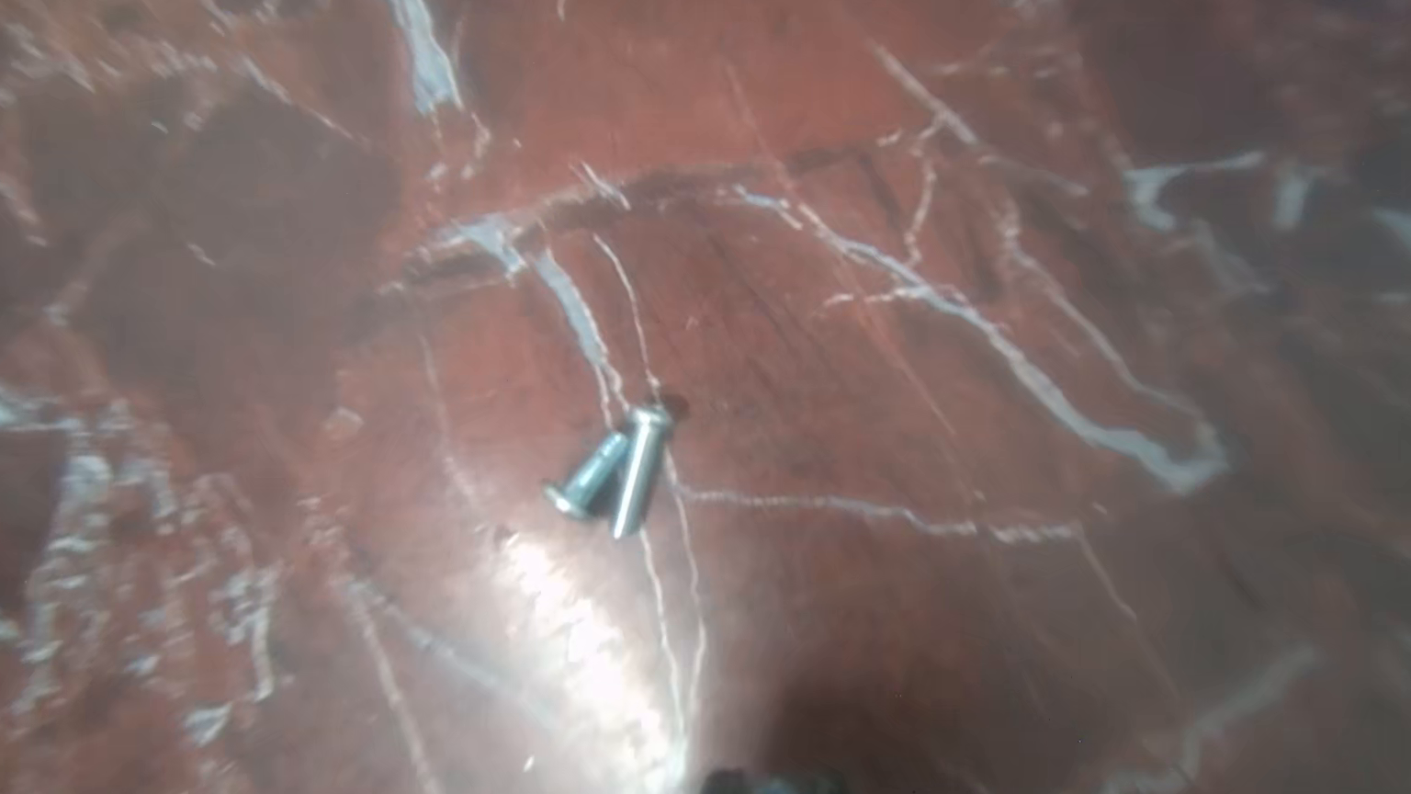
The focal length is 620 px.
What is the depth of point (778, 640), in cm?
11.0
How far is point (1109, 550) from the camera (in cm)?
10.4
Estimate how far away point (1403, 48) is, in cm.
10.0
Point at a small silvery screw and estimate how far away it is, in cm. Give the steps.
Location: (572, 499)
Opposite edges: (557, 508), (625, 455)
Span in pixels = √((625 - 557)² + (508 - 455)²) = 86 px
Physical span ≈ 1.5 cm
Depth = focal length · physical span / span in pixels = 620 · 1.5 / 86 = 10.8 cm
